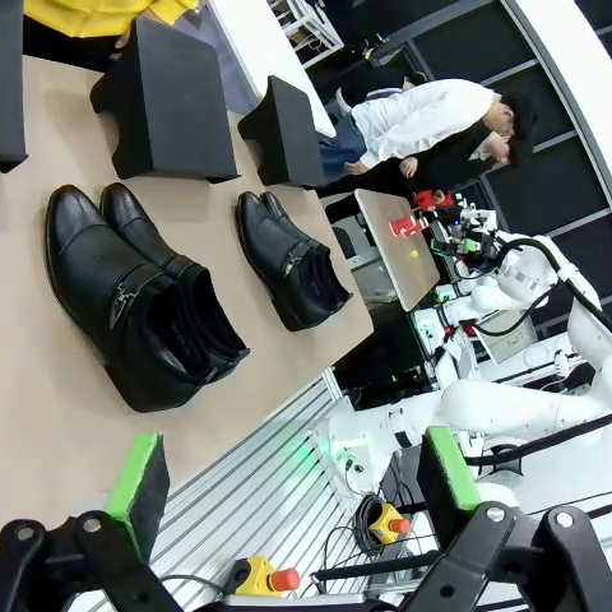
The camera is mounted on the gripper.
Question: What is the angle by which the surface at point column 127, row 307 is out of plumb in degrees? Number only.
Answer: 24

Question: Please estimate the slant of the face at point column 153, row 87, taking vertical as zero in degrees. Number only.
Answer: 76

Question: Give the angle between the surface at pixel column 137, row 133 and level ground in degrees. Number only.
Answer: 90

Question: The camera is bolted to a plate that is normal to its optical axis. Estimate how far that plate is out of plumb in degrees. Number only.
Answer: 26

